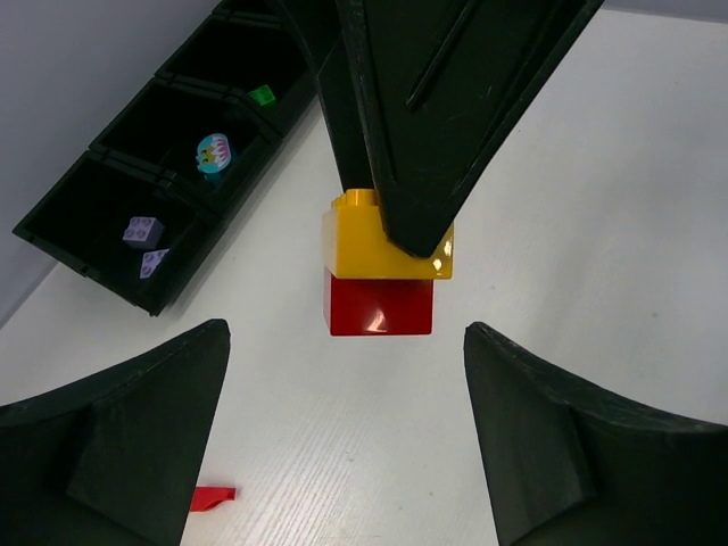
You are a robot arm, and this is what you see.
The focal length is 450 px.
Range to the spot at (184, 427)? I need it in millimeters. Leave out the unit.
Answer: 113
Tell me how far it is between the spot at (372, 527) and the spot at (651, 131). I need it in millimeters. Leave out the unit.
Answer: 456
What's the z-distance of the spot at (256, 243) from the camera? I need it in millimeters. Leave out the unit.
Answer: 485
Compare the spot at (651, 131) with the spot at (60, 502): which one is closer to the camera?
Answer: spot at (60, 502)
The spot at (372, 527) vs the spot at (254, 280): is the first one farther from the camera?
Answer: nope
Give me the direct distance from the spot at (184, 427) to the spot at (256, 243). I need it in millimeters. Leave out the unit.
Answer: 386
